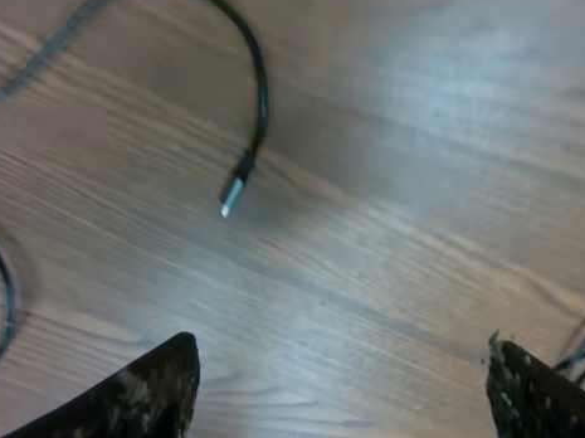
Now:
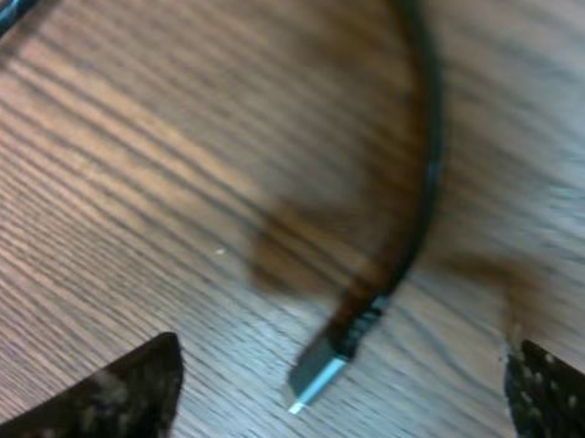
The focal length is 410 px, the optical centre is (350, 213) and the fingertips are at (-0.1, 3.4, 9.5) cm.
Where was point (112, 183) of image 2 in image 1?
[117, 121]
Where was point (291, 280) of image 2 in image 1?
[212, 155]
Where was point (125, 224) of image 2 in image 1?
[126, 140]
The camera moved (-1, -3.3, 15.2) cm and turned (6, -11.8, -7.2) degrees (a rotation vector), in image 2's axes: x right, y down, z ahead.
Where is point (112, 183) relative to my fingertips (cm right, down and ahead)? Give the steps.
Same point in image 1: (117, 121)
Lens distortion: small
Corrected for the turn = (117, 121) rotated by (-6, 11.8, 7.2) degrees = (230, 151)
Shift in x = 230 - 112 = 118 px
Pixels from centre = 230 - 350 = -120 px
Depth = (focal length * move right - pixels from centre * move ahead) / shift = (410 * (-1) - (-120) * 15.2) / 118 = (-410 - (-1824)) / 118 = 1414 / 118 = 12.0 cm
Right of the camera = (x - centre x) * depth / focal length = (112 - 350) * 12.0 / 410 = -7.0 cm
Down from the camera = (y - centre y) * depth / focal length = (183 - 213) * 12.0 / 410 = -0.9 cm
Offset = (right, down, depth) - fingertips = (-7.0, -0.9, 12.0) - (-0.1, 3.4, 9.5) = (-6.9, -4.3, 2.5) cm
Between the fingers? no
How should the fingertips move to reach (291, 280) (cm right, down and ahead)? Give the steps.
Same point in image 1: (212, 155)
Lens distortion: small
Corrected for the turn = (212, 155) rotated by (-6, 11.8, 7.2) degrees = (307, 189)
Shift in y = 189 - 280 = -91 px
Pixels from centre = 189 - 213 = -24 px
Depth = (focal length * move down - pixels from centre * move ahead) / shift = (410 * (-3.3) - (-24) * 15.2) / (-91) = (-1353 - (-364.8)) / (-91) = -988.2 / (-91) = 10.9 cm
Right of the camera = (x - centre x) * depth / focal length = (291 - 350) * 10.9 / 410 = -1.6 cm
Down from the camera = (y - centre y) * depth / focal length = (280 - 213) * 10.9 / 410 = 1.8 cm
Offset = (right, down, depth) - fingertips = (-1.6, 1.8, 10.9) - (-0.1, 3.4, 9.5) = (-1.5, -1.6, 1.4) cm
Between the fingers? no
